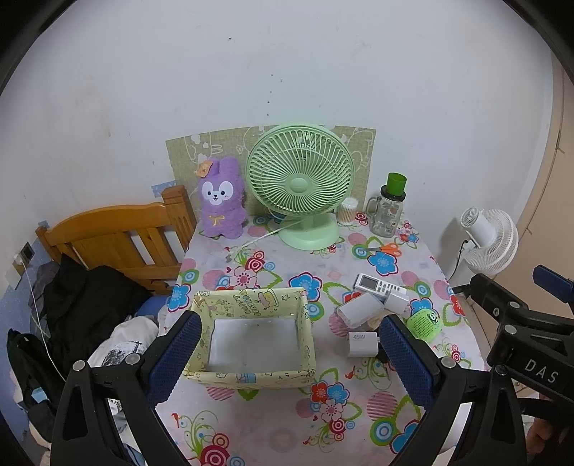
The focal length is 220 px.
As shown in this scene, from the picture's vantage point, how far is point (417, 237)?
609mm

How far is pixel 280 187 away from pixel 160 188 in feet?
1.426

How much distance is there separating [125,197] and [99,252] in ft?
1.043

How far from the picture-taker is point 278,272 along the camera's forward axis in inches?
20.59

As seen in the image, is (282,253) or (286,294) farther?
(282,253)

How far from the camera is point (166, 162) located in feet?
1.772

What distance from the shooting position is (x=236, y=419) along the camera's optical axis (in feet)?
0.931

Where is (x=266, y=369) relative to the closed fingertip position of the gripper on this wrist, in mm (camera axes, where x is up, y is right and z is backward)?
(-176, -40, -219)

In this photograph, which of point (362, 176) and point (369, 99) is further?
point (362, 176)

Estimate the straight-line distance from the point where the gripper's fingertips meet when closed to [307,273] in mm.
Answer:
391

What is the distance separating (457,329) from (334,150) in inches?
18.74

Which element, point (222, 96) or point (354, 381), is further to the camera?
point (222, 96)

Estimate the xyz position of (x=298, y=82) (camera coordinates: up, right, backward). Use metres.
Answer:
(0.415, 0.022, -0.431)

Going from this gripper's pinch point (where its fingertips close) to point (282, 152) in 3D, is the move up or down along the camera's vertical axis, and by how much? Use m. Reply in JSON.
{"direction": "up", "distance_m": 0.207}

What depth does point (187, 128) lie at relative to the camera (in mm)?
484

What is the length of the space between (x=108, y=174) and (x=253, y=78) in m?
0.549

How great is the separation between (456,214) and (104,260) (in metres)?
1.540

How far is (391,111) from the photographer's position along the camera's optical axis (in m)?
0.481

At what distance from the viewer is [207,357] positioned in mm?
350

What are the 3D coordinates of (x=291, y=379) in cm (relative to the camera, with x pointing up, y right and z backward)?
(-17.6, 0.3, -26.5)

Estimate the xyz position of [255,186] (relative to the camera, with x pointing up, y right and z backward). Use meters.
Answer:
(0.132, -0.071, -0.444)

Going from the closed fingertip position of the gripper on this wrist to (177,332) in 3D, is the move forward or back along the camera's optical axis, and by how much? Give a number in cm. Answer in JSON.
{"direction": "back", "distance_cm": 4.2}

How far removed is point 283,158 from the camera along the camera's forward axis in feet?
1.203

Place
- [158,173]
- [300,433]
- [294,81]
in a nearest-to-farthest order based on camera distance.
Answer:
[300,433], [294,81], [158,173]

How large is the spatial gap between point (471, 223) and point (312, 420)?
2.594 feet

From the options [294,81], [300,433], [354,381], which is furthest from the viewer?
[294,81]

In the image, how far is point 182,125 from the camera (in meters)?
0.474
